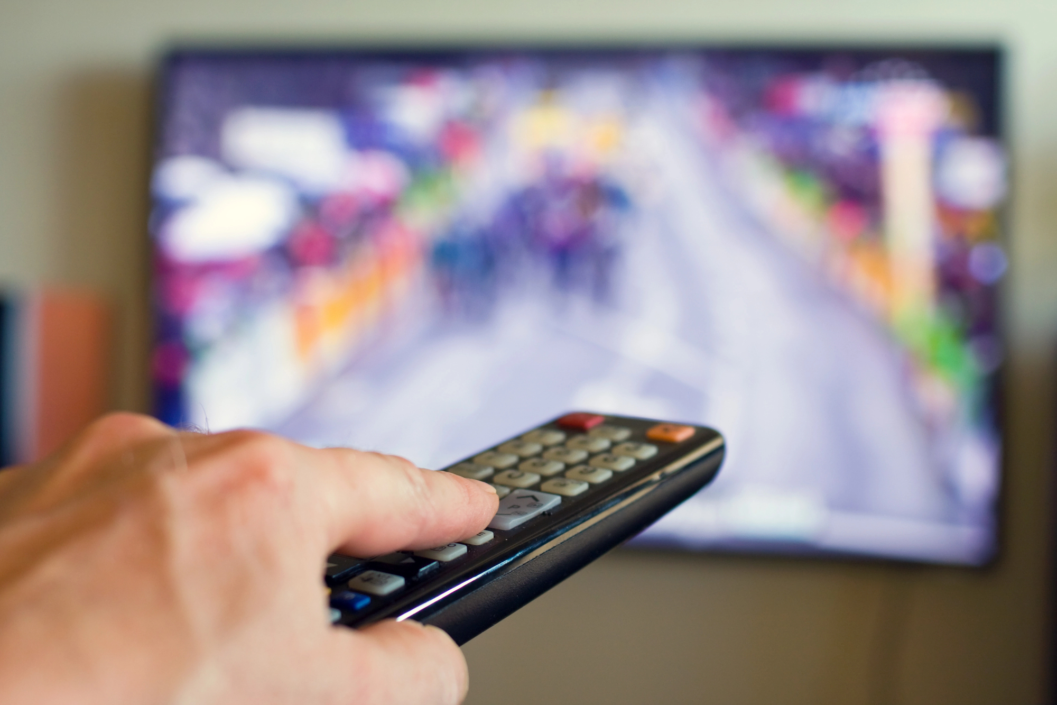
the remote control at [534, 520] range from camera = 0.31 meters.
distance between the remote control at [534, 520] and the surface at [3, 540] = 0.13 meters.
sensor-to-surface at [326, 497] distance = 0.23 meters.
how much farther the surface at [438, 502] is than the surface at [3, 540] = 0.04 meters.
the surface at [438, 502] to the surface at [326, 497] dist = 0.04 meters.
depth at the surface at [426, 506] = 0.25 meters.
